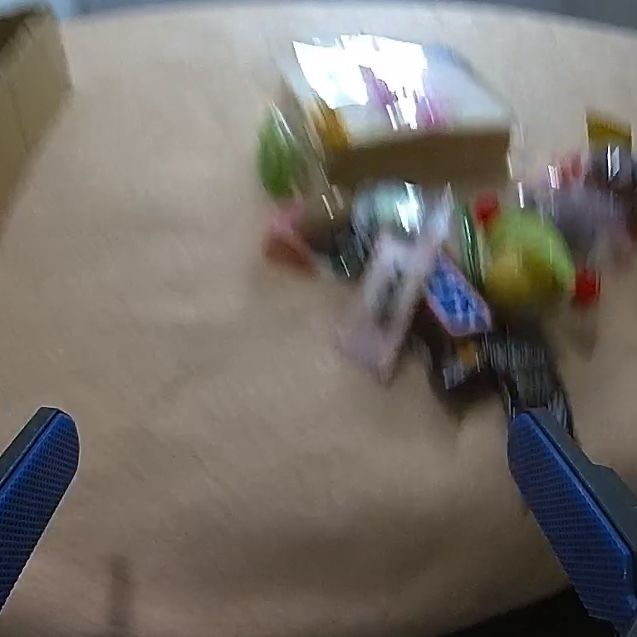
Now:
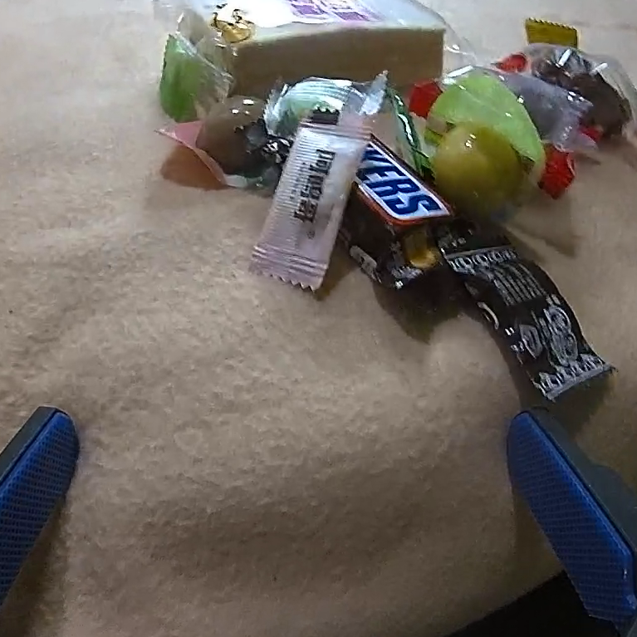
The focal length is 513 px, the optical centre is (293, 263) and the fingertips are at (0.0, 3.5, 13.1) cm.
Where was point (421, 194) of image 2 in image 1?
[474, 305]
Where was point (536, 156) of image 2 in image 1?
[568, 280]
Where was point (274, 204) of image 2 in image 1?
[357, 305]
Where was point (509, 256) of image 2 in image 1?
[538, 357]
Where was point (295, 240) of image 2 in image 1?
[372, 339]
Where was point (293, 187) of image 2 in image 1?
[374, 296]
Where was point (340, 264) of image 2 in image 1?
[405, 359]
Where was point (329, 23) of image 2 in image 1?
[411, 121]
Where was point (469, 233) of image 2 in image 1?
[508, 337]
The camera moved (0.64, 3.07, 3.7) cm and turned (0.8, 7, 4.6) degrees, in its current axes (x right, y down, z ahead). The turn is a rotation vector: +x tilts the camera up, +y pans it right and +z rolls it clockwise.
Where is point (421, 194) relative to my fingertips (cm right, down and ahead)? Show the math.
Same point in image 1: (474, 305)
Lens distortion: small
Corrected for the turn = (474, 305) rotated by (-0.8, -7, -4.6) degrees = (409, 299)
Shift in y = 299 - 194 = 105 px
Pixels from centre = 299 - 263 = 36 px
Depth = (focal length · move down - pixels from centre · move ahead) / shift = (513 · 3.07 - 36 · 3.7) / 105 = (1574.91 - 133.2) / 105 = 1441.71 / 105 = 13.7 cm
Right of the camera = (x - centre x) · depth / focal length = (421 - 293) · 13.7 / 513 = 3.4 cm
Down from the camera = (y - centre y) · depth / focal length = (194 - 263) · 13.7 / 513 = -1.8 cm
Offset = (right, down, depth) - fingertips = (3.4, -1.8, 13.7) - (0.0, 3.5, 13.1) = (3.4, -5.3, 0.6) cm
Between the fingers? no
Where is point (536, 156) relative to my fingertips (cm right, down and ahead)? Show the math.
Same point in image 1: (568, 280)
Lens distortion: too large to triangulate
Depth ≈ 12.9 cm
Right of the camera ≈ 6.8 cm
Down from the camera ≈ -3.0 cm
Offset = (right, down, depth) - fingertips = (6.8, -3.0, 12.9) - (0.0, 3.5, 13.1) = (6.8, -6.5, -0.2) cm
Between the fingers? no
